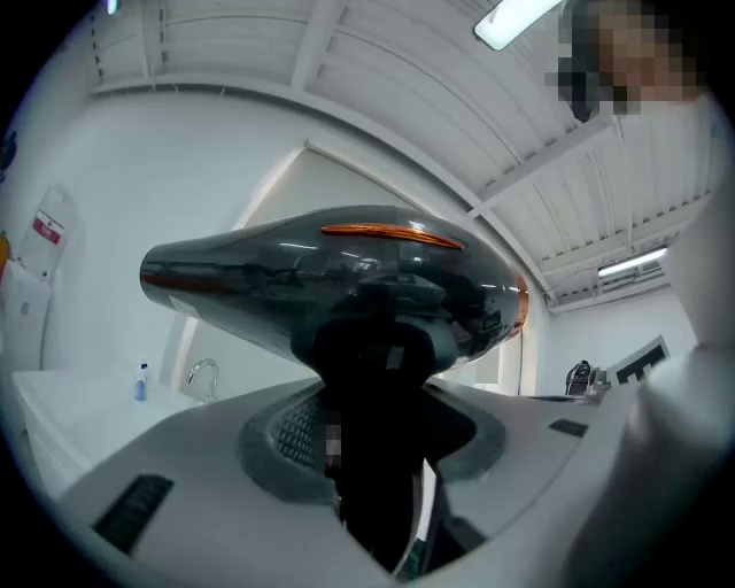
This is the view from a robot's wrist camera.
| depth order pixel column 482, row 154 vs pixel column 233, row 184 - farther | pixel column 482, row 154 |
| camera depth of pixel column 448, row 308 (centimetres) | 6.9 |
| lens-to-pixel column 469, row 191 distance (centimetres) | 133.7 |
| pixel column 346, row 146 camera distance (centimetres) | 108.0 |
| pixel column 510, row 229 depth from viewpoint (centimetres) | 170.4 |
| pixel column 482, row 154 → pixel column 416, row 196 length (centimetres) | 76.6 |
